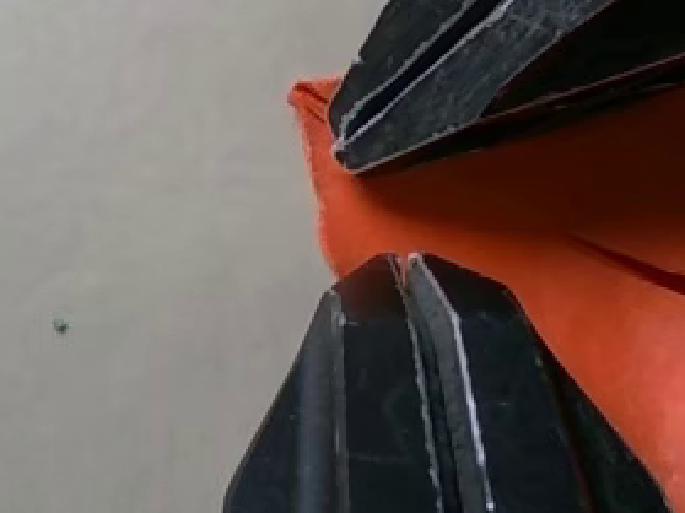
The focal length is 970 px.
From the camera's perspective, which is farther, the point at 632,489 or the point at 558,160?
the point at 558,160

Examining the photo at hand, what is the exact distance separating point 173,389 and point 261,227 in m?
0.02

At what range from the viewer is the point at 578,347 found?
0.334ft

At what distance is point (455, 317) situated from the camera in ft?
0.25

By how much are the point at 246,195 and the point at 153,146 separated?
13 mm

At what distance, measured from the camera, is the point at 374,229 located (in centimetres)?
10.7

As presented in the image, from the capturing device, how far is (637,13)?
0.09 metres

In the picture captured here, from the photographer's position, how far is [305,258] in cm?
10.7

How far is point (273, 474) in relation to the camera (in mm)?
66

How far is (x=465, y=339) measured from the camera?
0.07m

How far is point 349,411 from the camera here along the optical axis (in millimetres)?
66

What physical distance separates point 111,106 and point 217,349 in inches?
1.32

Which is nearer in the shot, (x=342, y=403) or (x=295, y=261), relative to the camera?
(x=342, y=403)

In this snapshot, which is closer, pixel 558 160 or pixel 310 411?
pixel 310 411

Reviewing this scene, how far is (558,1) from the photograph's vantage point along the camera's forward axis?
0.09 meters

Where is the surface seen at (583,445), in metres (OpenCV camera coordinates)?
(0.017, 0.013, 0.069)

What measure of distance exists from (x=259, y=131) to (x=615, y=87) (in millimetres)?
41

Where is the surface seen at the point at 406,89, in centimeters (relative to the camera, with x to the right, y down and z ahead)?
(0.7, -1.7, 10.1)

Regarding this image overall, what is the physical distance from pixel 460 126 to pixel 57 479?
53mm

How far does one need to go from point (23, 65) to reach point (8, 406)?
1.67 inches

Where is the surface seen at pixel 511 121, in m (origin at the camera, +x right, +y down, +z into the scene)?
(0.017, -0.014, 0.099)
